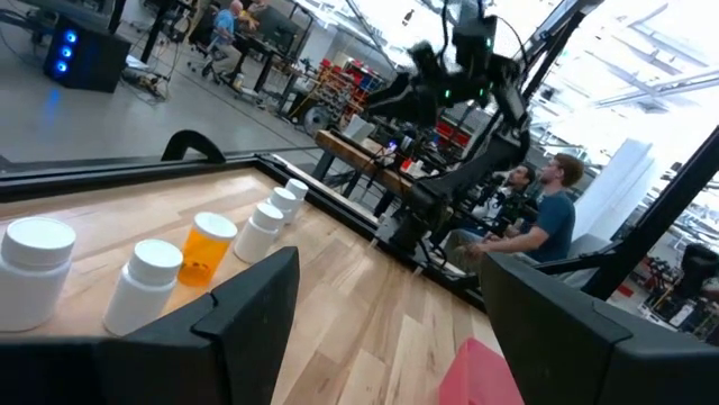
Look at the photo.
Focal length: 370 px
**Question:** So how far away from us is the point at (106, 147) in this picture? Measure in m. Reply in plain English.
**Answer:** Around 2.32 m.

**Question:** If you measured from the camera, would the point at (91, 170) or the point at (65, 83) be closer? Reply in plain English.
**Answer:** The point at (91, 170), by the look of it.

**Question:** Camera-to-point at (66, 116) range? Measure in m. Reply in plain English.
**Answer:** The point at (66, 116) sits about 2.40 m away.

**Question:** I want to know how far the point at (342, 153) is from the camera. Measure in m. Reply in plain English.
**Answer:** Roughly 1.85 m.

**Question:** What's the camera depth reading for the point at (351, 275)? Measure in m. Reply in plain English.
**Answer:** Roughly 0.58 m.

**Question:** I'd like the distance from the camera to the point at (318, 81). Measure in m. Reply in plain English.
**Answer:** That's 4.62 m.

